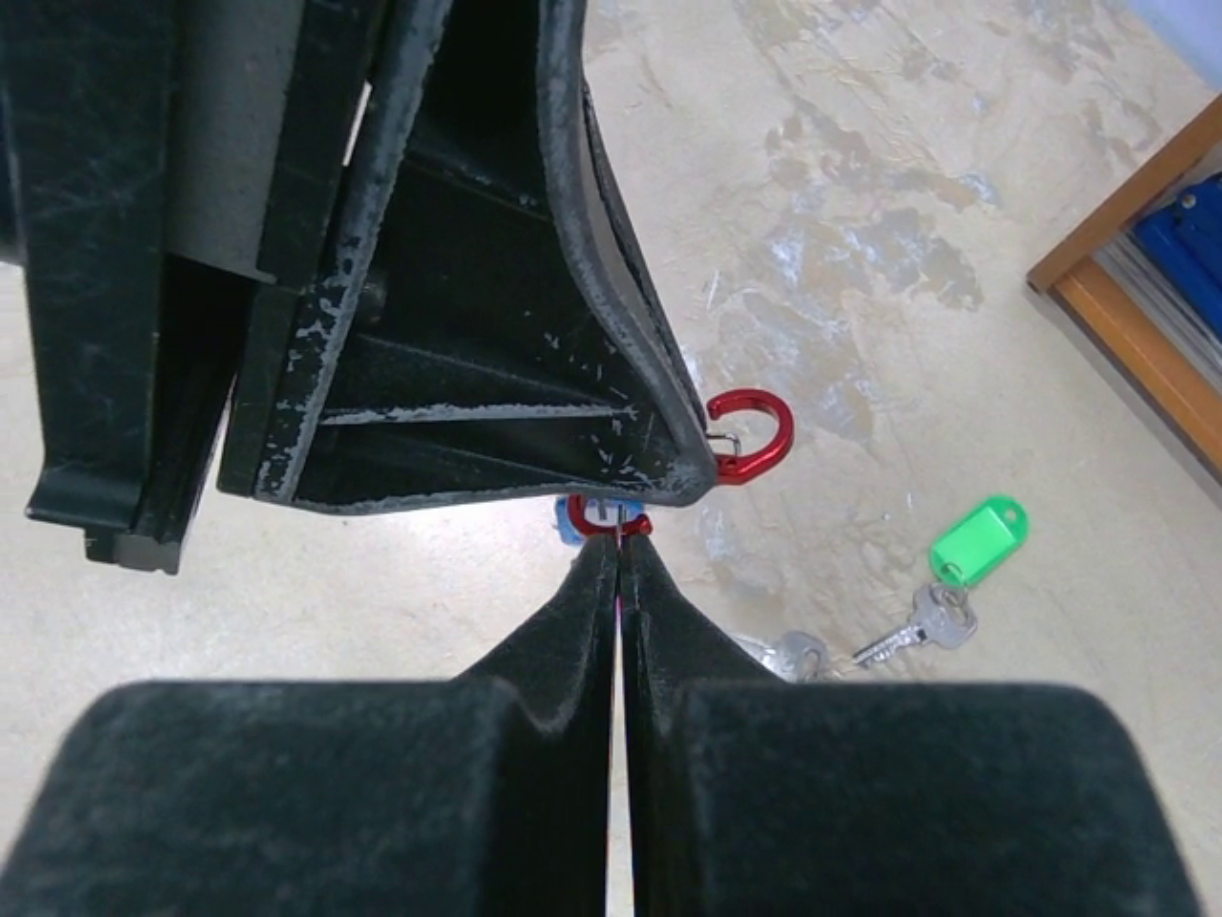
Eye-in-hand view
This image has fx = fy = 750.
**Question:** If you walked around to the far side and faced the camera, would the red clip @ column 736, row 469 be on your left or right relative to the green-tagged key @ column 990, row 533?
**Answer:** right

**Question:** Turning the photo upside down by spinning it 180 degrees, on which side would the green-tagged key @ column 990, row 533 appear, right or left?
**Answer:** left

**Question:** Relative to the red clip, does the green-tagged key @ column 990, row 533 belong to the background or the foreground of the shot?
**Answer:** the background

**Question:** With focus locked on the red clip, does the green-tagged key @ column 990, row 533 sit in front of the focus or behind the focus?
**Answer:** behind the focus

